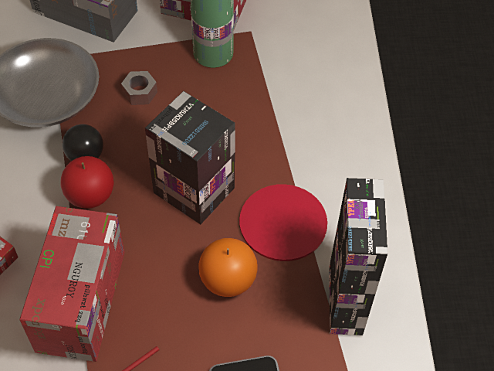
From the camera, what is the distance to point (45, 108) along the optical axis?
1.099 m

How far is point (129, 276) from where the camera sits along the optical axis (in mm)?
973

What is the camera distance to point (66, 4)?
3.776ft

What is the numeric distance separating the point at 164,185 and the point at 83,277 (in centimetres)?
16.8

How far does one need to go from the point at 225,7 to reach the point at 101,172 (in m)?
0.255

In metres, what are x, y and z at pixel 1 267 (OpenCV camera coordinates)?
(-0.272, 0.090, 0.968)

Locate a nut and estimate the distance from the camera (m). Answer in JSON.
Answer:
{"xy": [137, 81], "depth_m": 1.119}

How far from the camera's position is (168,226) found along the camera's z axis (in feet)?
3.313

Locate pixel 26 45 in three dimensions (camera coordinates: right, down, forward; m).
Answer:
(-0.284, -0.181, 1.122)

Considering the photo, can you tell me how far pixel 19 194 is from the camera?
1035 mm

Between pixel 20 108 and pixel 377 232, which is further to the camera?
pixel 20 108

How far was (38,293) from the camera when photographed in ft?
2.847

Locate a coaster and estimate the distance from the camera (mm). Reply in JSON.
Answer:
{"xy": [283, 222], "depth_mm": 1011}

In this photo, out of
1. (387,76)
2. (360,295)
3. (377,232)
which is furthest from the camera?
(387,76)

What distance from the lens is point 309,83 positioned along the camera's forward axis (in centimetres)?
113.8

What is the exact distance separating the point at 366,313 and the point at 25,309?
1.124ft

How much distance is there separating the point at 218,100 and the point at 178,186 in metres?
0.181

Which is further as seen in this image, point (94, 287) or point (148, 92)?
point (148, 92)

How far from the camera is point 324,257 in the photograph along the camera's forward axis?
0.994 metres
